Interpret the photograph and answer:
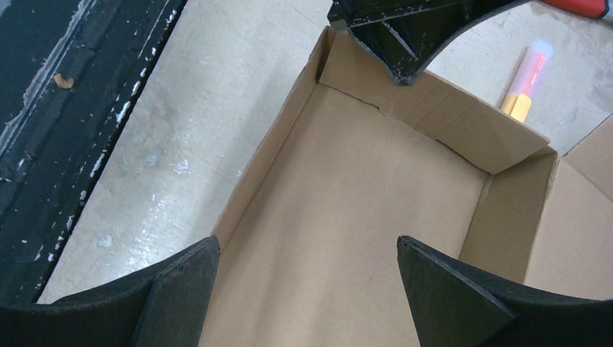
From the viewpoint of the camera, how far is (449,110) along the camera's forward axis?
246mm

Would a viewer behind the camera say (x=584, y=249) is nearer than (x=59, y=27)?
No

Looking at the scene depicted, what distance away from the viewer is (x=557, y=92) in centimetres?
31.8

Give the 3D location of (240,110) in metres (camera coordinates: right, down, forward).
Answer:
(-0.060, -0.056, 0.263)

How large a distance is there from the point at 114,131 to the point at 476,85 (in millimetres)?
324

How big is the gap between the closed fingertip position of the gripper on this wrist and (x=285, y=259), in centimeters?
10.6

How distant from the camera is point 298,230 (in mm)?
251

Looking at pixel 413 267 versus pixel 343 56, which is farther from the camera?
pixel 343 56

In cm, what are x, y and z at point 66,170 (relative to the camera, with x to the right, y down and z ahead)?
(-18.3, -0.5, 23.0)

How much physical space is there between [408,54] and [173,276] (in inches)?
7.14

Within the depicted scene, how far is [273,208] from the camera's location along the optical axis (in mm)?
251

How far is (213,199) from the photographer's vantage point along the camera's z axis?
24.6cm

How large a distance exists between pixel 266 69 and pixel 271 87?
17 millimetres

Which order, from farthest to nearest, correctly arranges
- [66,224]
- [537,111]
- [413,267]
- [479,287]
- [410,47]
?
[537,111] > [66,224] > [410,47] > [413,267] > [479,287]

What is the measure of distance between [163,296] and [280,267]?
0.519ft

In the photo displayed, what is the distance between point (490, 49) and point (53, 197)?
0.406 meters

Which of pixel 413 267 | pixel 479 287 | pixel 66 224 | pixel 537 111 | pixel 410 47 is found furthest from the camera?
pixel 537 111

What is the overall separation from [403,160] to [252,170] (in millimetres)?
136

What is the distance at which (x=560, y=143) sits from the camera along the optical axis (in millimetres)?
307

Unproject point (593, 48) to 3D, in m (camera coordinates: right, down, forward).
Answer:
(0.304, -0.140, 0.336)

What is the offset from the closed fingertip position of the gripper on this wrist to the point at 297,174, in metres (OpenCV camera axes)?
(-0.010, -0.029, 0.111)

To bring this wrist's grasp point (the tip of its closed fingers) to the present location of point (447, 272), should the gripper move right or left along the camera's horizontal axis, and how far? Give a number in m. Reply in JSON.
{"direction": "right", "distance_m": 0.043}

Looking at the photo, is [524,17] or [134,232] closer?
[134,232]

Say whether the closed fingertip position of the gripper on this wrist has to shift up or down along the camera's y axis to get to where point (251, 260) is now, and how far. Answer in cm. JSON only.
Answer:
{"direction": "down", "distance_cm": 3.8}

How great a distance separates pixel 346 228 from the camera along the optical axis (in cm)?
25.7

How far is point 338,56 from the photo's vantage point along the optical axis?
0.243 meters

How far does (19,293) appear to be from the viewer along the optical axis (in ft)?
0.695
